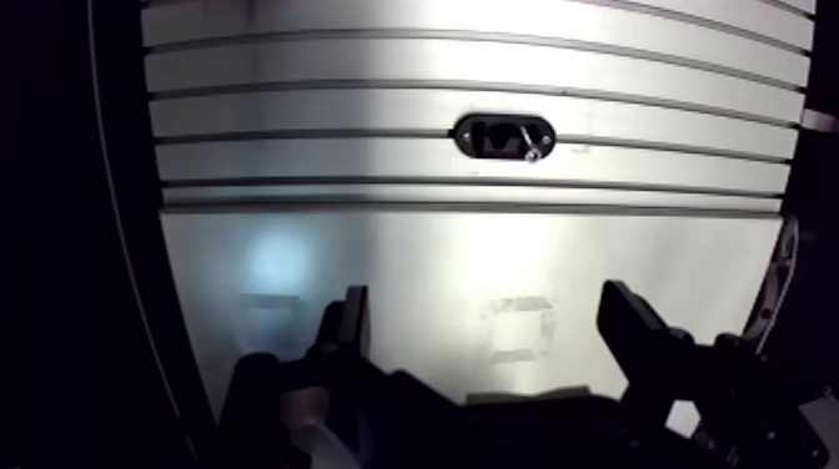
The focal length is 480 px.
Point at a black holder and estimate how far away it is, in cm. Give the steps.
Location: (485, 135)
Edge pixels: (448, 133), (557, 140)
Apparent size = √((557 − 448)² + (140 − 133)²) = 109 px
True size ≈ 11.1 cm
Distance = focal length × true size ÷ apparent size = 480 × 11.1 ÷ 109 = 48.9 cm
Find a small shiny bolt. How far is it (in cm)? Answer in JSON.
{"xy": [533, 154], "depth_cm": 46.1}
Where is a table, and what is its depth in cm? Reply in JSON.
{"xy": [699, 256], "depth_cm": 52.7}
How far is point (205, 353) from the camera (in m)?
0.579
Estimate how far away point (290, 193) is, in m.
0.497
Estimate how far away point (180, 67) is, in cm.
43.1
